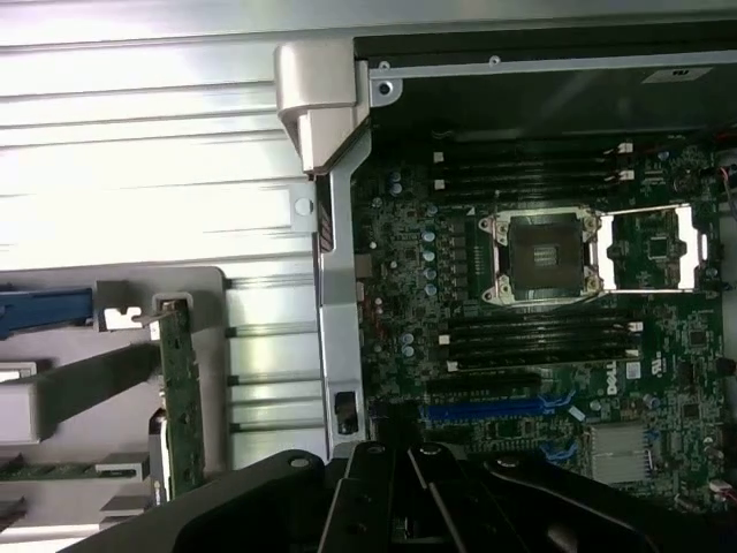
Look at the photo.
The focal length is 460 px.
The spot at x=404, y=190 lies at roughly 0.349 meters from the camera.
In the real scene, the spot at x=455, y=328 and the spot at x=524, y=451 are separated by 0.114 meters, point to point.
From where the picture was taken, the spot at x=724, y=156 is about 0.368 meters away.
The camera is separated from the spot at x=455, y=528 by 0.076 meters.
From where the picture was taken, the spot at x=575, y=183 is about 0.350 meters away.
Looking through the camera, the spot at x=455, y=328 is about 0.347 meters away.
